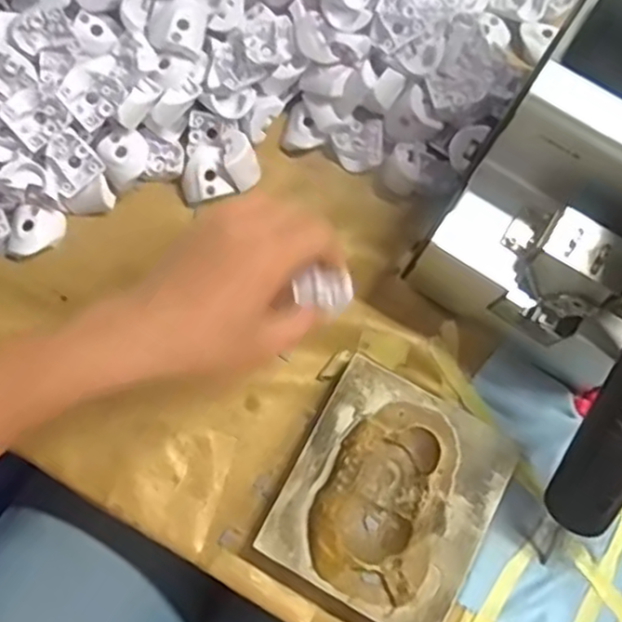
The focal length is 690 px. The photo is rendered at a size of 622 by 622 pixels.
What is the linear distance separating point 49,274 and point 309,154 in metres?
0.178

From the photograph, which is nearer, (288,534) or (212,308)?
(212,308)

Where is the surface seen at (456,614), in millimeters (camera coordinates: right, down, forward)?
(78, 163, 389)

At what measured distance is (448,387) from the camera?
408mm

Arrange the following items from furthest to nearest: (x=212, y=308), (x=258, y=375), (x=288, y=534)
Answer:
(x=258, y=375) → (x=288, y=534) → (x=212, y=308)

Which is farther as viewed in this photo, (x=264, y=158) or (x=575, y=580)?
(x=264, y=158)

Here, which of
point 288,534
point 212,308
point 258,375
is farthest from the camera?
point 258,375

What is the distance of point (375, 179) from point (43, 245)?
210 mm

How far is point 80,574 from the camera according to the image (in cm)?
44.7

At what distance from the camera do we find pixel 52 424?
388 millimetres

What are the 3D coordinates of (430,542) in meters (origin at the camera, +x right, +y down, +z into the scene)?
(0.062, 0.120, 0.372)

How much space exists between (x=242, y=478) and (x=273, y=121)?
224mm

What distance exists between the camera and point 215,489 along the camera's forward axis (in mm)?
395

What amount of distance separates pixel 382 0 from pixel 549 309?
0.211 m

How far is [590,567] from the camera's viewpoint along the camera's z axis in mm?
394

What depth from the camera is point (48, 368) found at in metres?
0.297

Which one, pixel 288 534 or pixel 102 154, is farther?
pixel 102 154

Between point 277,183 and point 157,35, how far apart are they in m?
0.114

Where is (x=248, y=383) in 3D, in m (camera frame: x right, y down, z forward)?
(-0.036, 0.042, 0.405)

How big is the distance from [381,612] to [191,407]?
5.79 inches

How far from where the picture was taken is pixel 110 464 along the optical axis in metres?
0.393

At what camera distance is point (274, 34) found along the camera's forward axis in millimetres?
413

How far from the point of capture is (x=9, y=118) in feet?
1.261
